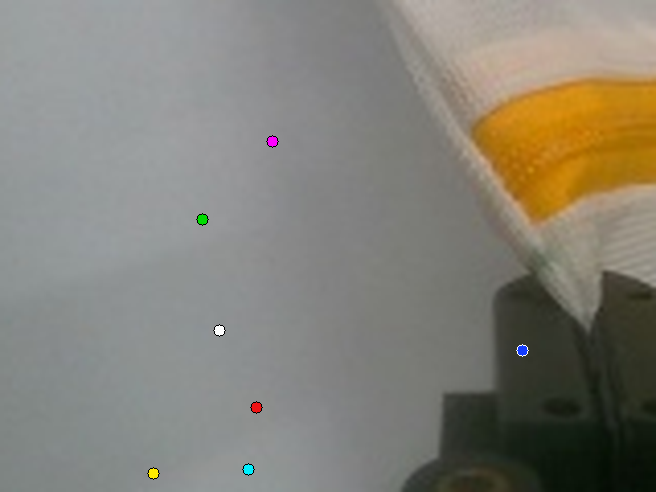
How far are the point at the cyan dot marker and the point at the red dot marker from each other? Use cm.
about 0.9 cm
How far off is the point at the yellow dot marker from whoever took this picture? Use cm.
about 13.0 cm
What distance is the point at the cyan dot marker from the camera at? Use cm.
about 13.2 cm
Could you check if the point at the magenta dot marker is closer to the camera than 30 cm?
yes
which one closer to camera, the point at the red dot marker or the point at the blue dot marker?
the point at the blue dot marker
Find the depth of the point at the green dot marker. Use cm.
about 14.4 cm
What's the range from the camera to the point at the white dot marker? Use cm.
about 13.8 cm
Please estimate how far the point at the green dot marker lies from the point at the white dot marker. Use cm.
about 1.8 cm
